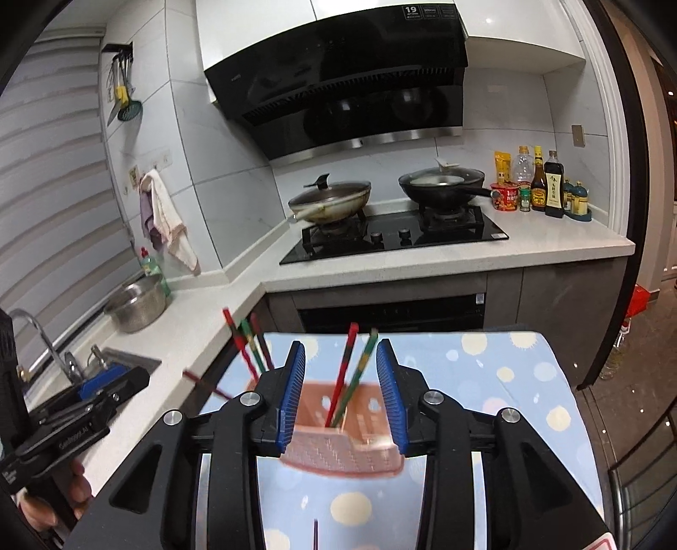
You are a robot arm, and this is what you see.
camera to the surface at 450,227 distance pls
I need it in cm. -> 82.3
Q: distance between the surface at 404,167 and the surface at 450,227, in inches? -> 17.1
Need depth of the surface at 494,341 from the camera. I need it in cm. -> 43.3
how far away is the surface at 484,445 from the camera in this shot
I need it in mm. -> 63
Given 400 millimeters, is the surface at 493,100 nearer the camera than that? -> no
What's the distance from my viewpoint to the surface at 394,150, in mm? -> 1055
